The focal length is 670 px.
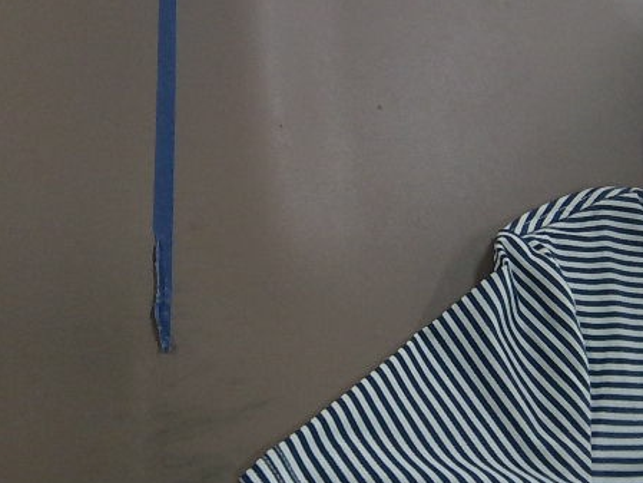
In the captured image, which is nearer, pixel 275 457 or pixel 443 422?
pixel 275 457

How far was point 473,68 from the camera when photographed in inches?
16.11

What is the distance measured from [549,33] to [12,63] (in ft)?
1.055

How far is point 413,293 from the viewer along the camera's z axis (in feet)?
1.137

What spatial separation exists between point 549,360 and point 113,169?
241 mm

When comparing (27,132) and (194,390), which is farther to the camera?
(27,132)

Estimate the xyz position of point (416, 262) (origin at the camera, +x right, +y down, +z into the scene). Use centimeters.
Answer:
(5.0, 1.1, 35.3)

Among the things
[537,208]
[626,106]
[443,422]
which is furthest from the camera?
[626,106]

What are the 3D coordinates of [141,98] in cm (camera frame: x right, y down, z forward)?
(-9.6, -7.6, 35.3)

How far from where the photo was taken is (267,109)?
1.204 feet

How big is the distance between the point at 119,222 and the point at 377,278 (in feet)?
0.436

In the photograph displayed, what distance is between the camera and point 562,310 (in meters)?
0.347

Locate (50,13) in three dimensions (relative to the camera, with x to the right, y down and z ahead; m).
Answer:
(-0.148, -0.124, 0.360)

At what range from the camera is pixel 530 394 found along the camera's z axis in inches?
13.29

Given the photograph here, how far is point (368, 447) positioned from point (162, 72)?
223 millimetres

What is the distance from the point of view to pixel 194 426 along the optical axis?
297 millimetres

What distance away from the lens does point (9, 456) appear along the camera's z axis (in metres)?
0.276

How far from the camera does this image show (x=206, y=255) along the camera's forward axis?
0.328m

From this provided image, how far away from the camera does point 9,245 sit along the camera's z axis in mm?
309

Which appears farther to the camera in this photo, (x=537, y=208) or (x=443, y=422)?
(x=537, y=208)

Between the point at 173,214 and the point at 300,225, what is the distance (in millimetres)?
65

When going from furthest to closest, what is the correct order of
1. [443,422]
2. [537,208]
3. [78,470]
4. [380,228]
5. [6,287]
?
[537,208]
[380,228]
[443,422]
[6,287]
[78,470]
